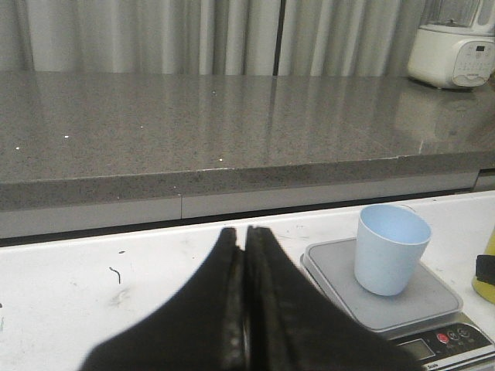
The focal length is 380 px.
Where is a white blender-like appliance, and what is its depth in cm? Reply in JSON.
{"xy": [452, 54], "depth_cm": 112.7}
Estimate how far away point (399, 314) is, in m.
0.408
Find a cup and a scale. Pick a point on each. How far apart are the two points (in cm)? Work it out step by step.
Cup: pixel (401, 250), depth ≈ 38.7 cm
Scale: pixel (421, 320), depth ≈ 40.4 cm
Difference in the image plane ≈ 8.2 cm
Depth difference = 40.4 - 38.7 = 1.7 cm
Straight-line distance = sqrt(difference in the image plane^2 + depth difference^2) = sqrt(8.2^2 + 1.7^2) = 8.4 cm
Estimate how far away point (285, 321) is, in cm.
6.9
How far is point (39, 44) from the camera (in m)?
1.016
